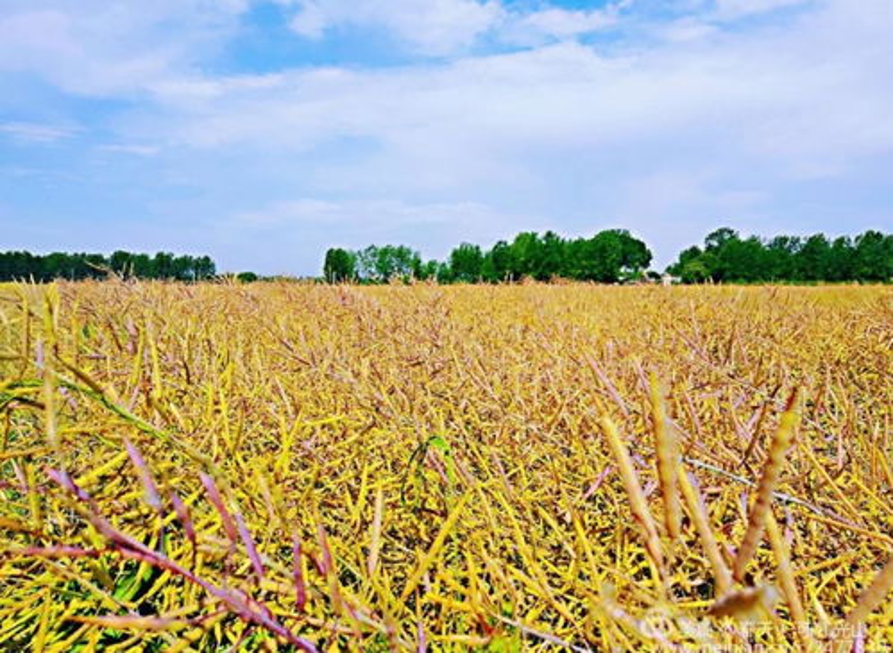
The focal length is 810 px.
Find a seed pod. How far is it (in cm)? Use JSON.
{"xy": [768, 485], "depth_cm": 24.3}
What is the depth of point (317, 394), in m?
0.278
